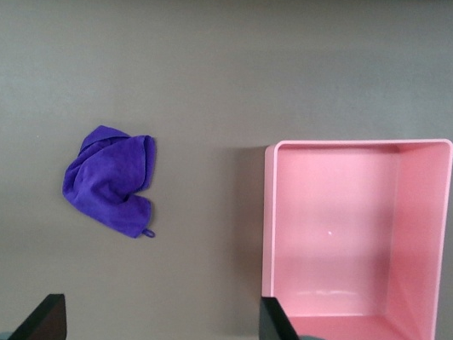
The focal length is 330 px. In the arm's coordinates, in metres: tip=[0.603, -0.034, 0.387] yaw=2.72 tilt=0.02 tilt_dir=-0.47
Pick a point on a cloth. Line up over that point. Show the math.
Cloth: pixel (111, 180)
Going straight down, the gripper lands at: (184, 191)
Gap right in the image ~ -0.109 m
Gap up in the image ~ 0.027 m
Image right, in the arm's axes = (cos(yaw), sin(yaw)) = (cos(2.72), sin(2.72)) = (-0.912, 0.409)
Image up, in the arm's axes = (-sin(yaw), cos(yaw)) = (-0.409, -0.912)
Move = gap right * image right + gap up * image up = -0.109 * (-0.912, 0.409) + 0.027 * (-0.409, -0.912) = (0.088, -0.069) m
Target = tip + move = (0.603, -0.034) + (0.088, -0.069) = (0.691, -0.103) m
Distance to move = sqrt(0.088**2 + (-0.069)**2) = 0.112 m
Lined up before moving (within 0.02 m)? 0.112 >= 0.02, so no
